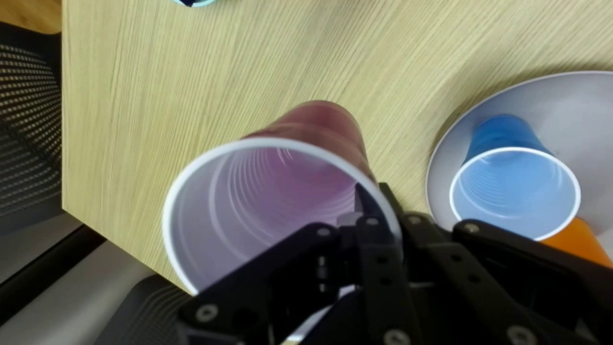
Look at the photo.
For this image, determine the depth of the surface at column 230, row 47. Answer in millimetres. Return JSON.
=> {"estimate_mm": 442}
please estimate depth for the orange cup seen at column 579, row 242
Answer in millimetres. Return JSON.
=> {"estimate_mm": 353}
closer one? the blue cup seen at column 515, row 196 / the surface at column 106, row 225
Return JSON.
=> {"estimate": "blue cup seen at column 515, row 196"}
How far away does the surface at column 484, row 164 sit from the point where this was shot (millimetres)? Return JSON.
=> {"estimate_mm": 386}
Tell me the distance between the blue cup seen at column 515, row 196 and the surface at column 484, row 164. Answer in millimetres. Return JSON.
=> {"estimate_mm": 56}
